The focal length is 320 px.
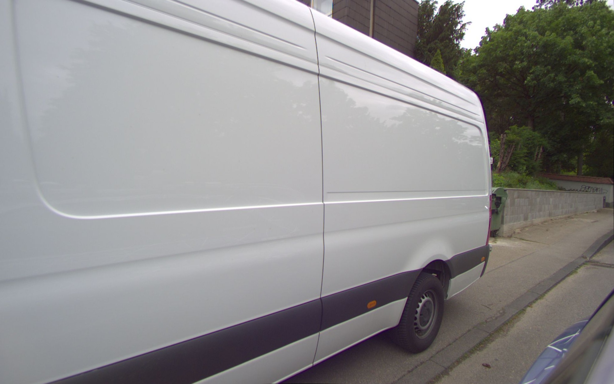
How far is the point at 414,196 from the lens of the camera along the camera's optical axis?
263cm

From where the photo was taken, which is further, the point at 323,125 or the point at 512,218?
the point at 512,218

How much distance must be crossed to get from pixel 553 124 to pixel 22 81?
95.6ft

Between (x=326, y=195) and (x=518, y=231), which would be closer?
(x=326, y=195)

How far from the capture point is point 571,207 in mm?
15493

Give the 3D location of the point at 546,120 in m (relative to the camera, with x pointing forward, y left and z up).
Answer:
(23.56, -18.10, 4.84)

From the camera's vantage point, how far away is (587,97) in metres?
19.8

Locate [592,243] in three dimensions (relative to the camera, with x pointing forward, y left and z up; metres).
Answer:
(8.46, -7.73, -1.42)

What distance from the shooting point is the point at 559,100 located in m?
25.3

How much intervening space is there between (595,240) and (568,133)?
58.4ft

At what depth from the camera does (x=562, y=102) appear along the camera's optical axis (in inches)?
853

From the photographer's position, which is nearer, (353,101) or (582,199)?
(353,101)

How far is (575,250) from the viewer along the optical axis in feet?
25.0

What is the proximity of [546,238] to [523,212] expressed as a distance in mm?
1568

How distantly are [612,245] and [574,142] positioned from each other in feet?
58.2

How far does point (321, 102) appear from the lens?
5.58 ft

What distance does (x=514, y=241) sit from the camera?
834 centimetres

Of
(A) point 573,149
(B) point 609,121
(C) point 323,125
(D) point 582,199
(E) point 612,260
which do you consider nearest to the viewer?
(C) point 323,125

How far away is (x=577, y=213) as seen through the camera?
16.2 metres

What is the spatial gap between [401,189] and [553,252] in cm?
688

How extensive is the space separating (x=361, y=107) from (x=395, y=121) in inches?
22.3

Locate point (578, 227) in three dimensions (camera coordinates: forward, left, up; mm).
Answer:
(11042, -9571, -1289)

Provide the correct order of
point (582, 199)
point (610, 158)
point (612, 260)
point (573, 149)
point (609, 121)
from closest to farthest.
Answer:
point (612, 260) → point (582, 199) → point (609, 121) → point (573, 149) → point (610, 158)
